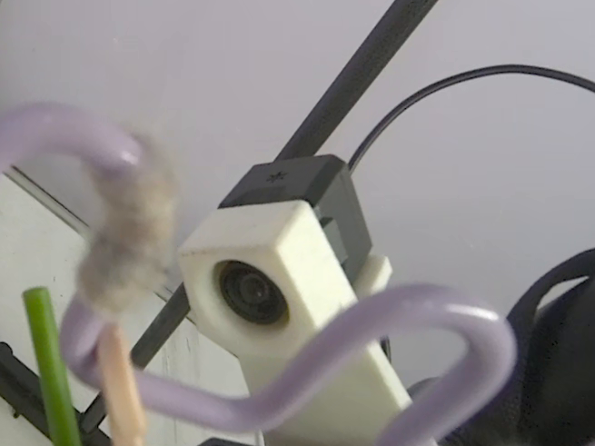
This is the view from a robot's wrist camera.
Operator: Would you say point (386, 366) or point (498, 253) is farther from the camera?
Robot: Point (498, 253) is the more distant one.
Operator: Would you say point (313, 265) or point (516, 229) is farther from the camera?
Robot: Point (516, 229) is the more distant one.
Operator: Would you say point (154, 225) or point (136, 25) is farther from the camera?
Robot: Point (136, 25) is the more distant one.
Operator: Now find how far point (287, 96) is from point (498, 253). Roughly is fine.
Robot: That's roughly 0.25 meters.
Operator: What's the distance from my viewpoint to point (287, 96)? Roughly is fine.
Robot: The depth is 0.63 meters.
Operator: Measure point (516, 229) to point (313, 265), straight line. Roughly is fine.
Robot: About 0.55 meters apart.
Operator: Give the 3D distance separating point (136, 25) and point (386, 366). Roughly is fine.
Robot: approx 0.54 meters
